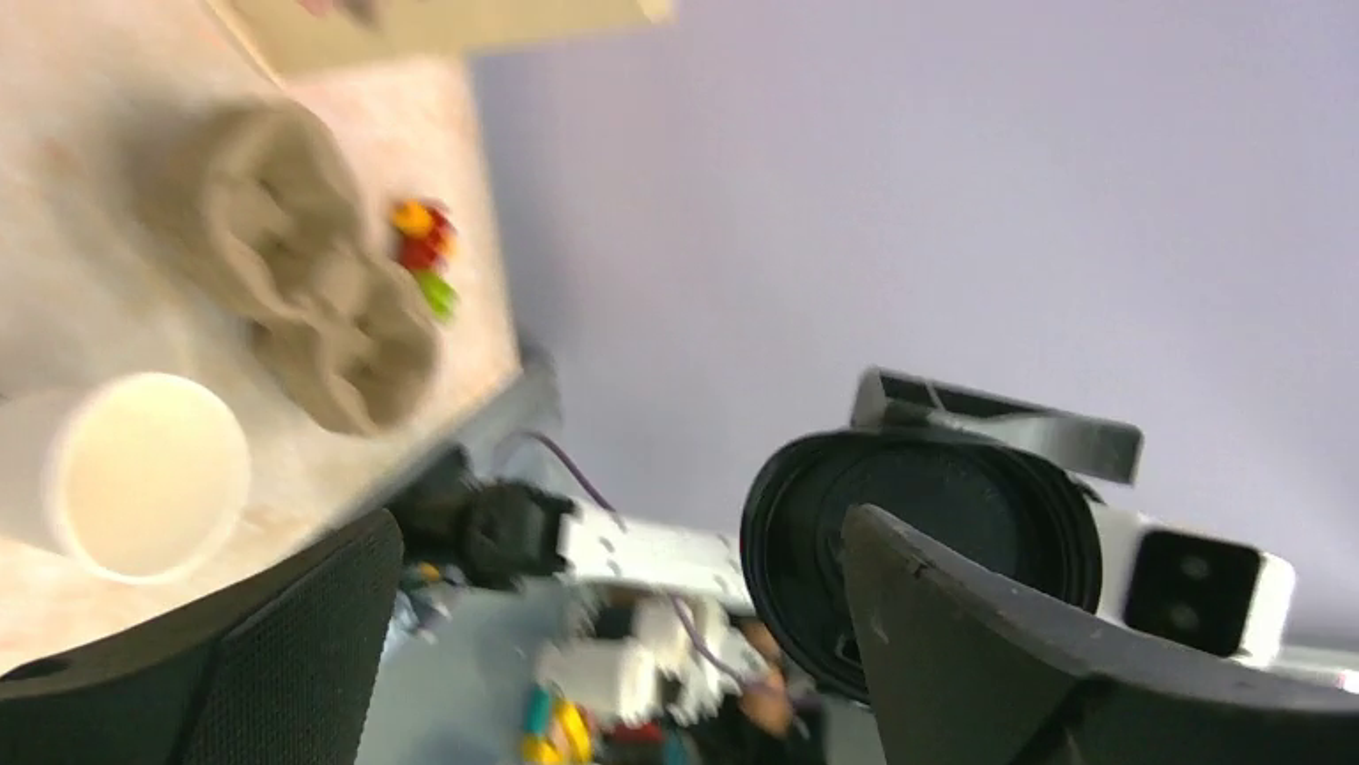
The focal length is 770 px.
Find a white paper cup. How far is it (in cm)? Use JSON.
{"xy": [99, 473], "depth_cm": 35.0}
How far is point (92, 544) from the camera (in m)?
0.316
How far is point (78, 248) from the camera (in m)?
0.392
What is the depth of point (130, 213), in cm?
41.7
